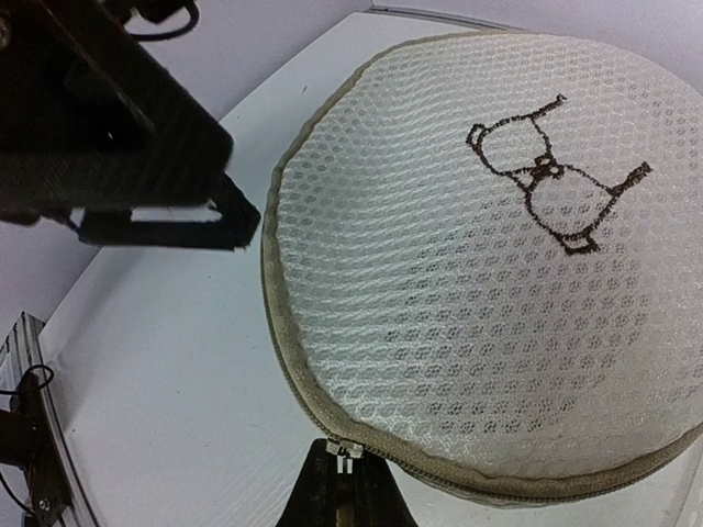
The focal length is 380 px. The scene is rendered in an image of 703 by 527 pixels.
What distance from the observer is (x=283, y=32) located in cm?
48.1

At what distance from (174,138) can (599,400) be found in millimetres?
103

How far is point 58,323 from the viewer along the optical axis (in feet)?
1.36

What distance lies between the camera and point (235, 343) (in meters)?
0.30

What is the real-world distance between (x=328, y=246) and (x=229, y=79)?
0.48m

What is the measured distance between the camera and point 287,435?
246 mm

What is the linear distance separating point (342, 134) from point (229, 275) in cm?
25.2

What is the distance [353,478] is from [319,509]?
1.3 cm

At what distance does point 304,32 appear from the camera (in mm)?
502

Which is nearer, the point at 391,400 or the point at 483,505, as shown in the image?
the point at 391,400

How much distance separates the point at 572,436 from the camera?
6.5 centimetres

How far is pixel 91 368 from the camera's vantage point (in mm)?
348

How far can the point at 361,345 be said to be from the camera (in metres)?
0.09

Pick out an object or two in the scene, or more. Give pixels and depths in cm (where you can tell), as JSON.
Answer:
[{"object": "small black drawing", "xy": [555, 187]}, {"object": "beige zipper", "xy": [288, 351], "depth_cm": 8.9}]

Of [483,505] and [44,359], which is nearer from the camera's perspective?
[483,505]

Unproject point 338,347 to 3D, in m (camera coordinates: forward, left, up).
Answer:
(0.087, 0.001, -0.019)

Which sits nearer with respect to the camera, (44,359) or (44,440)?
(44,440)

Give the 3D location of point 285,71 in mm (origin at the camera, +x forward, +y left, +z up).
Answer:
(490, 84, 276)
